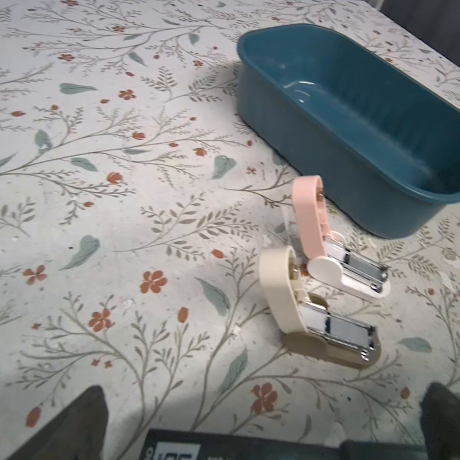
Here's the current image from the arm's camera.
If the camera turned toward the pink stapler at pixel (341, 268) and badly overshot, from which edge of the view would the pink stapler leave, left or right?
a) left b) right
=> a
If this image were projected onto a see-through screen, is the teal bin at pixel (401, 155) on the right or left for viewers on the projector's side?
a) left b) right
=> b
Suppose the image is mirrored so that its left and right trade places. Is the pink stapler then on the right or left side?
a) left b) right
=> a
